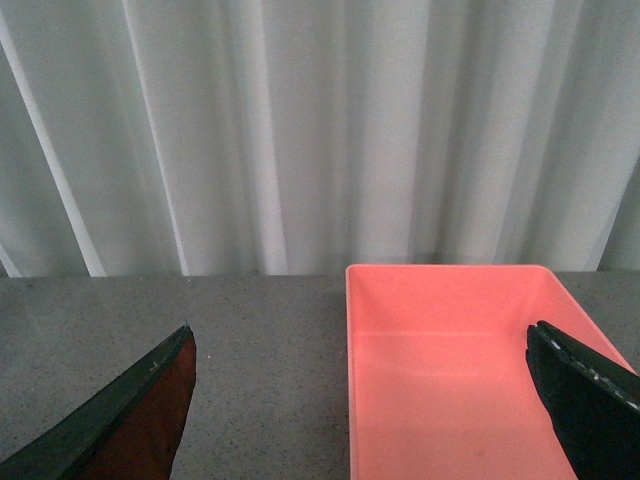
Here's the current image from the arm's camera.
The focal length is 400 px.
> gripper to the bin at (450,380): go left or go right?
Right
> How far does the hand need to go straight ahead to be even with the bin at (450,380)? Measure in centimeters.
Approximately 24.6 cm
